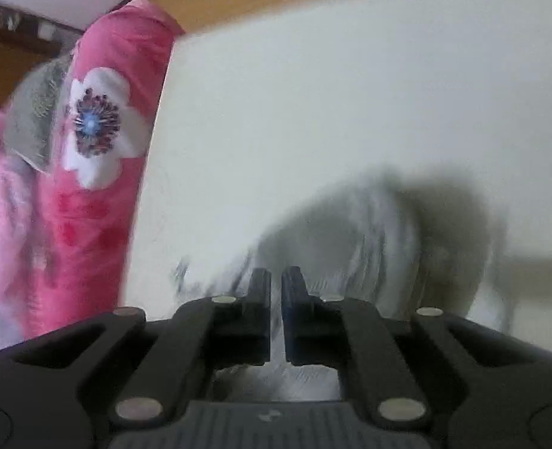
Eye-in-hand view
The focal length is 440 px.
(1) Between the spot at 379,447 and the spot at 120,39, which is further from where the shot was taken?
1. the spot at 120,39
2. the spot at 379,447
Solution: 1
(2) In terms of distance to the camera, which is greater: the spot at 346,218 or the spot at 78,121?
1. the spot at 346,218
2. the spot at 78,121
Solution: 2
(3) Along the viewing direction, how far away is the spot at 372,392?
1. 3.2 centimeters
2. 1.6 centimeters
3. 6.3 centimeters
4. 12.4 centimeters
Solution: 3
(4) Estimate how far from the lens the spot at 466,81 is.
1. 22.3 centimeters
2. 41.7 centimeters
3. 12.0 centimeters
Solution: 1
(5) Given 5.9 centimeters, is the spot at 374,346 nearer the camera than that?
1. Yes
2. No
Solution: 2
